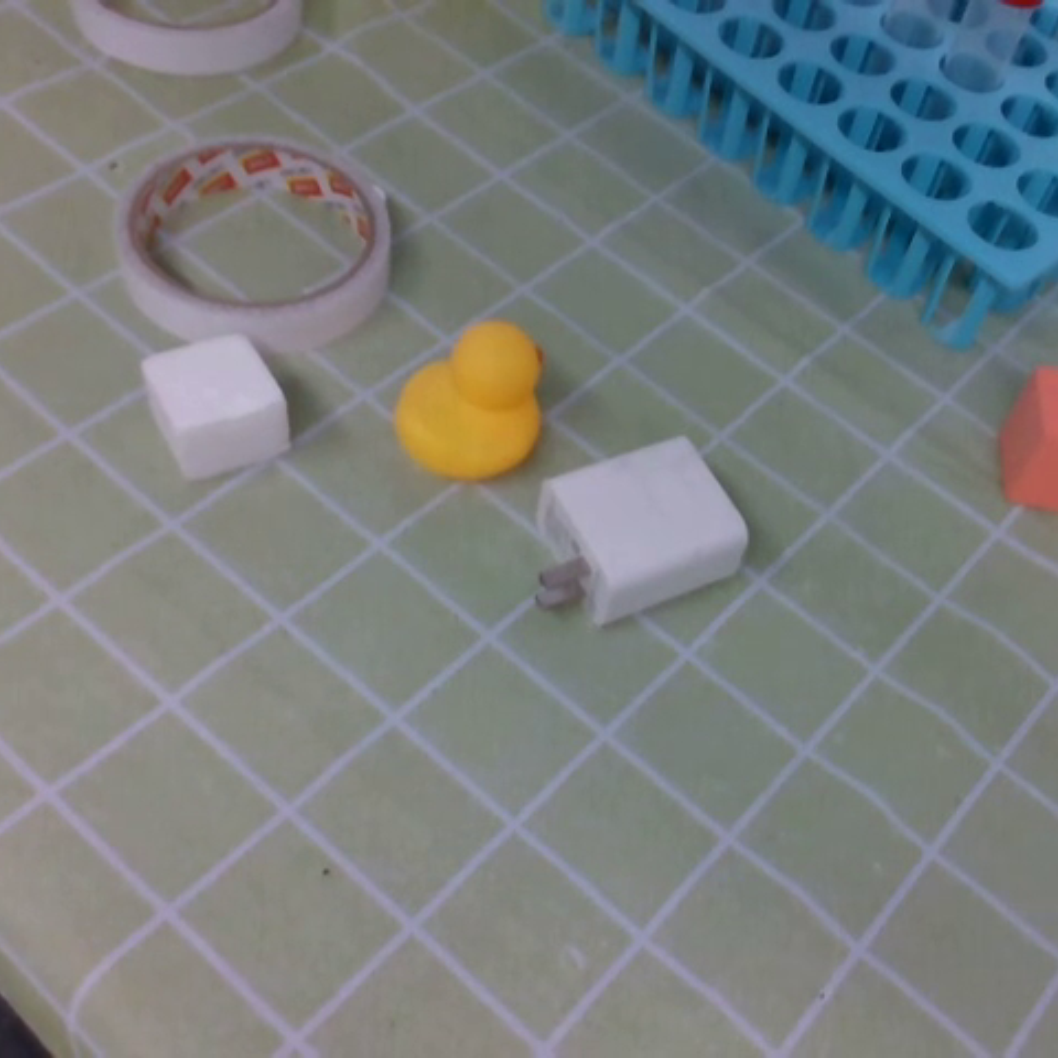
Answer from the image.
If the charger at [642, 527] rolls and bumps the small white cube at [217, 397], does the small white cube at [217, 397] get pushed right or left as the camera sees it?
Left
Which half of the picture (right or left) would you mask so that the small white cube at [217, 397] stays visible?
Right
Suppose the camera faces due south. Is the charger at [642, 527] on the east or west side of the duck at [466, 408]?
West
